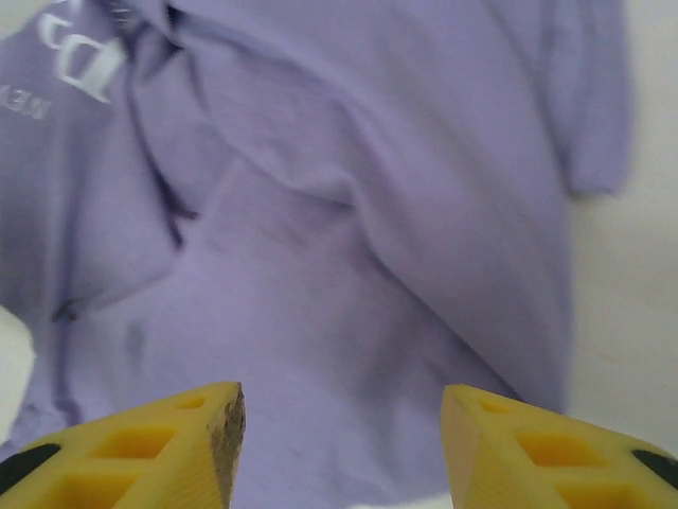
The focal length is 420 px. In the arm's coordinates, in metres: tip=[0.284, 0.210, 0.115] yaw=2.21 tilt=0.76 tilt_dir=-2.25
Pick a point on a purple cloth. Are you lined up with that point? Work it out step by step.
Purple cloth: at (300, 198)
Spot straight below the gripper: (385, 388)
Gap right in the image ≈ -0.032 m
Gap up in the image ≈ 0.075 m
Image right, in the arm's axes = (cos(yaw), sin(yaw)) = (cos(2.21), sin(2.21)) = (-0.597, 0.803)
Image up, in the arm's axes = (-sin(yaw), cos(yaw)) = (-0.803, -0.597)
Move = gap right × image right + gap up × image up = -0.032 × (-0.597, 0.803) + 0.075 × (-0.803, -0.597) = (-0.041, -0.070) m
Target = tip + move = (0.284, 0.210) + (-0.041, -0.070) = (0.243, 0.140) m
Distance to move = √((-0.041)² + (-0.070)²) = 0.081 m
Lined up (within 0.02 m)? 0.081 ≥ 0.02, so no
